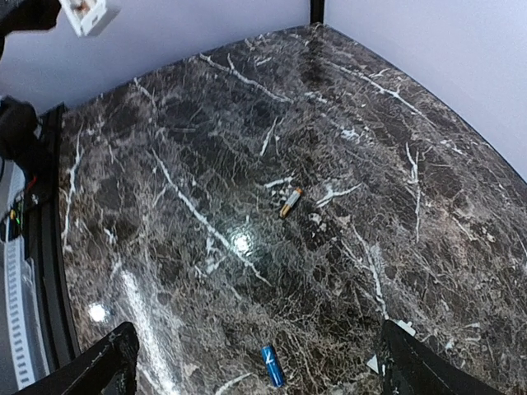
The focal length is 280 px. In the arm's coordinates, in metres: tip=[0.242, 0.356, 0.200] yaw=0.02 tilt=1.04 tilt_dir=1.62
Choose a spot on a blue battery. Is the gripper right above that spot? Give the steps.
Blue battery: at (268, 351)
Going straight down, the gripper lands at: (265, 357)
Gap right in the image ≈ 0.003 m
Gap up in the image ≈ 0.006 m
Image right, in the arm's axes = (cos(yaw), sin(yaw)) = (cos(0.02), sin(0.02)) = (1.000, 0.020)
Image up, in the arm's axes = (-sin(yaw), cos(yaw)) = (-0.020, 1.000)
Move = gap right × image right + gap up × image up = 0.003 × (1.000, 0.020) + 0.006 × (-0.020, 1.000) = (0.003, 0.006) m
Goal = tip + move = (0.242, 0.356) + (0.003, 0.006) = (0.245, 0.362) m
Distance to move = √(0.003² + 0.006²) = 0.007 m
Lined up (within 0.02 m)? 0.007 < 0.02, so yes
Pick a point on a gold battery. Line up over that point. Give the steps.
Gold battery: at (297, 192)
Going straight down, the gripper lands at: (265, 357)
Gap right in the image ≈ 0.043 m
Gap up in the image ≈ 0.190 m
Image right, in the arm's axes = (cos(yaw), sin(yaw)) = (cos(0.02), sin(0.02)) = (1.000, 0.020)
Image up, in the arm's axes = (-sin(yaw), cos(yaw)) = (-0.020, 1.000)
Move = gap right × image right + gap up × image up = 0.043 × (1.000, 0.020) + 0.190 × (-0.020, 1.000) = (0.039, 0.191) m
Goal = tip + move = (0.242, 0.356) + (0.039, 0.191) = (0.281, 0.547) m
Distance to move = √(0.039² + 0.191²) = 0.195 m
Lined up before moving (within 0.02 m)? 0.195 ≥ 0.02, so no
